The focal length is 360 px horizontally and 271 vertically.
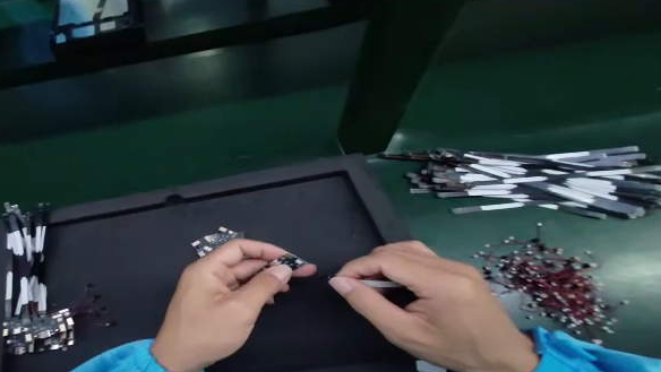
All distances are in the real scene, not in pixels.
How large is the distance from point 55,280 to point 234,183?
236 millimetres

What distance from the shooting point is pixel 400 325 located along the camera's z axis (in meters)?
0.24

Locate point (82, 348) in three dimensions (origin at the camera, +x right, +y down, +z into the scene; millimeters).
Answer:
(-218, 198, 259)

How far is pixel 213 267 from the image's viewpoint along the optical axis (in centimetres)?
23.8

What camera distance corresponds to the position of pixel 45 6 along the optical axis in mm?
642

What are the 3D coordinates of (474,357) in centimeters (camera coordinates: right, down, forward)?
(8.2, 13.7, 23.8)

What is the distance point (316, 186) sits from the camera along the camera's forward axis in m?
0.40

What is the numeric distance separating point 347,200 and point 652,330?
0.27 meters

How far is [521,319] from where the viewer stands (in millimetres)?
358

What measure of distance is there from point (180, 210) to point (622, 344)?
0.41 meters

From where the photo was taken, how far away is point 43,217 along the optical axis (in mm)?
322

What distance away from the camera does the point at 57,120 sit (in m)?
0.64

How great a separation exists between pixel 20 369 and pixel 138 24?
681mm

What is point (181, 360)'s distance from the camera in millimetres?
198

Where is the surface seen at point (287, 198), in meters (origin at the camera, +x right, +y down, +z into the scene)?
(-0.046, 0.018, 0.389)

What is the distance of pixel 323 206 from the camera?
1.276 feet
